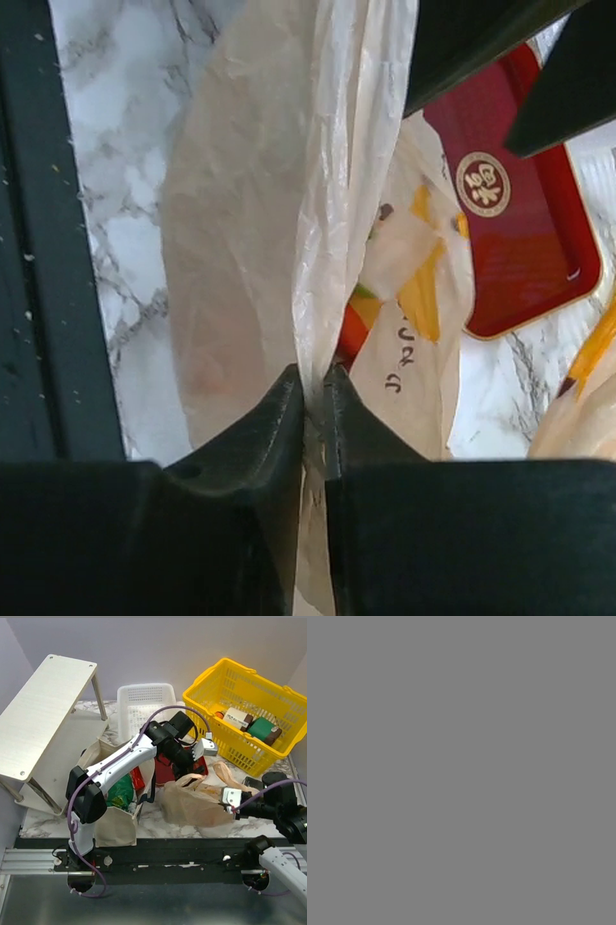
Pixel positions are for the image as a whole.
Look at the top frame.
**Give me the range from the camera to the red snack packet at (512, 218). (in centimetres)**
42.7

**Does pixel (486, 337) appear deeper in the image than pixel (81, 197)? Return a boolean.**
True

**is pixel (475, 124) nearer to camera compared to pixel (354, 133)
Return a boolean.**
False

